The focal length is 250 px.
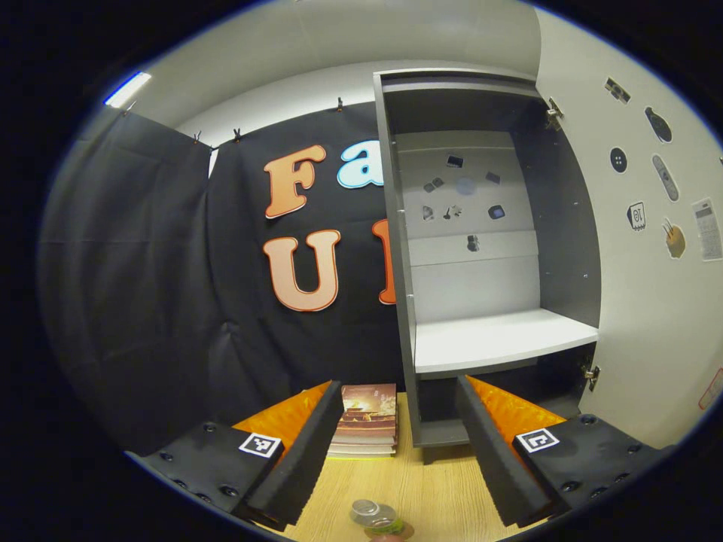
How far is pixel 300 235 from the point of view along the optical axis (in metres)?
0.843

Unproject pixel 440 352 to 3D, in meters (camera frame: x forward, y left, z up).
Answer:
(0.355, -0.125, -0.152)

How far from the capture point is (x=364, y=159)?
2.667 feet

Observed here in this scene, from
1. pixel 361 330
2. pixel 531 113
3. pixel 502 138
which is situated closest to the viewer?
pixel 531 113

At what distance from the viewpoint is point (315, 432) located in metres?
0.088

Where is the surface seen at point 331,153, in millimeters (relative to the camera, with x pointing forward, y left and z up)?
(846, 133, 526)

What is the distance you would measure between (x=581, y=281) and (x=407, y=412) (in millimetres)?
571

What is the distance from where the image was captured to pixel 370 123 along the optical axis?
2.725 ft

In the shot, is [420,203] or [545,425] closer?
[545,425]

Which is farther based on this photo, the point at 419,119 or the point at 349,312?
the point at 349,312

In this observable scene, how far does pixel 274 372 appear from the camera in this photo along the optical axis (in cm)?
88.1

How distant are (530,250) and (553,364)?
1.135 ft

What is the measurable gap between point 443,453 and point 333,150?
3.808 feet

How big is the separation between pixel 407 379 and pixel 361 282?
0.482 meters

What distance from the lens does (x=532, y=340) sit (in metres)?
0.311

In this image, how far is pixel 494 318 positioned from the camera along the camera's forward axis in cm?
50.7

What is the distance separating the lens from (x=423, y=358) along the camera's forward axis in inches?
13.45

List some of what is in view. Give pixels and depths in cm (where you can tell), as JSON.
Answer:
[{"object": "coaster", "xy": [404, 529]}, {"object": "cabinet", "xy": [396, 248], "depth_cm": 31.7}, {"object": "wooden bench", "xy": [434, 489]}]
